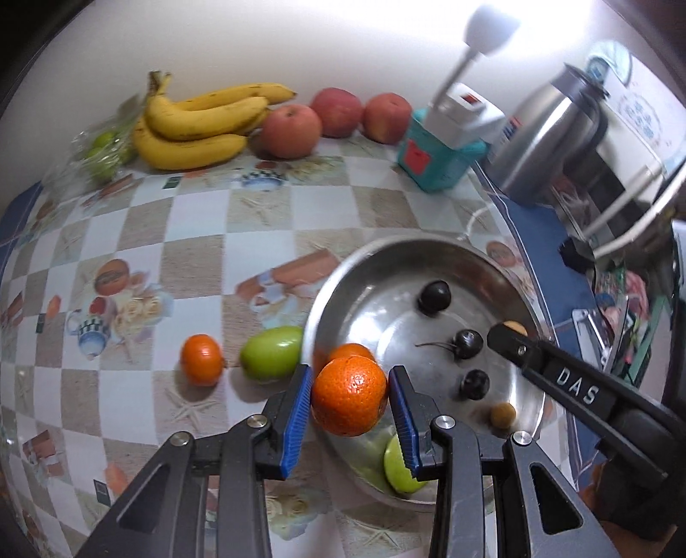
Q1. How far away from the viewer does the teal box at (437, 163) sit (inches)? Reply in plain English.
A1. 10.2 inches.

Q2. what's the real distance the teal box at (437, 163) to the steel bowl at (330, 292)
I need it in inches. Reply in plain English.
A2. That's roughly 8.0 inches.

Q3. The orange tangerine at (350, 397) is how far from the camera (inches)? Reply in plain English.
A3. Approximately 4.1 inches.

